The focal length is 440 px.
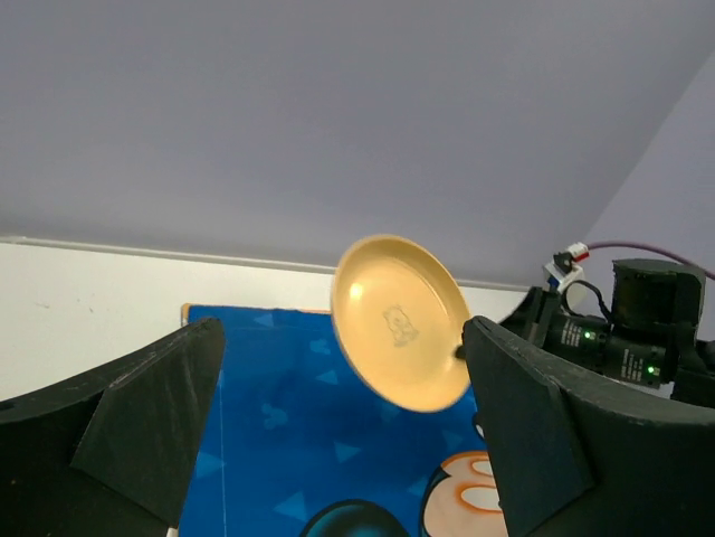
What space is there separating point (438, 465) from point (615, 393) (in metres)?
0.52

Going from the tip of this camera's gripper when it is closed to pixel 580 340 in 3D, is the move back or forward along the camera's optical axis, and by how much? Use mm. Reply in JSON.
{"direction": "forward", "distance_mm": 289}

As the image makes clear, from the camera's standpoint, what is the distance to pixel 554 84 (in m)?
0.76

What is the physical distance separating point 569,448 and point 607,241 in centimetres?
103.1

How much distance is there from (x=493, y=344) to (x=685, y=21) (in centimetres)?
93.9

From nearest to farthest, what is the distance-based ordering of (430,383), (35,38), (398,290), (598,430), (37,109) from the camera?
1. (598,430)
2. (430,383)
3. (398,290)
4. (35,38)
5. (37,109)

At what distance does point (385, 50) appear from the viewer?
2.126ft

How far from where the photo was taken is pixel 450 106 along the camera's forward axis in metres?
0.73

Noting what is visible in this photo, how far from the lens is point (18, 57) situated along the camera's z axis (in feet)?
1.75

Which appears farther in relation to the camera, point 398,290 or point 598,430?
point 398,290

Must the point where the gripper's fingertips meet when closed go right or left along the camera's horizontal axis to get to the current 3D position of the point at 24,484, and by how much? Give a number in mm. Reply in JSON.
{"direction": "left", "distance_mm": 43}

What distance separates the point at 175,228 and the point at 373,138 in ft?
1.19

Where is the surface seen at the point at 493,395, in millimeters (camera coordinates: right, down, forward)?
(37, 34, 121)

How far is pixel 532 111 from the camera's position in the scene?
0.78 m

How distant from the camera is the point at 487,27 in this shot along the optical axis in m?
0.67

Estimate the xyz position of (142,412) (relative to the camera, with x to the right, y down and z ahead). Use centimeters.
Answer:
(-4.8, 3.0, 9.6)

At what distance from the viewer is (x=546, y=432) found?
8.7cm

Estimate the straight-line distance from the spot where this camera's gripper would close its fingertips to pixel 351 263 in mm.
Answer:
313

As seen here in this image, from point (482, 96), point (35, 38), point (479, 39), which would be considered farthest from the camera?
point (482, 96)

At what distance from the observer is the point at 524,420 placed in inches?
3.89

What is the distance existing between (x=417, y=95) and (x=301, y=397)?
19.56 inches

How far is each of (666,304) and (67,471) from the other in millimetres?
457

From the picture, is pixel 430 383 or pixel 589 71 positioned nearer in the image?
pixel 430 383

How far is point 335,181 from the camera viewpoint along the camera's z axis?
0.76 metres

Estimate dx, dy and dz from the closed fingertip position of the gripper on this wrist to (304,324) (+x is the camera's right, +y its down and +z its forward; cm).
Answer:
(-8.2, 6.2, 53.4)

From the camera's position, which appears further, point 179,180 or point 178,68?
point 179,180

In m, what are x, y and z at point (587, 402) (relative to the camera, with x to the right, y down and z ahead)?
(0.039, 0.022, 0.075)
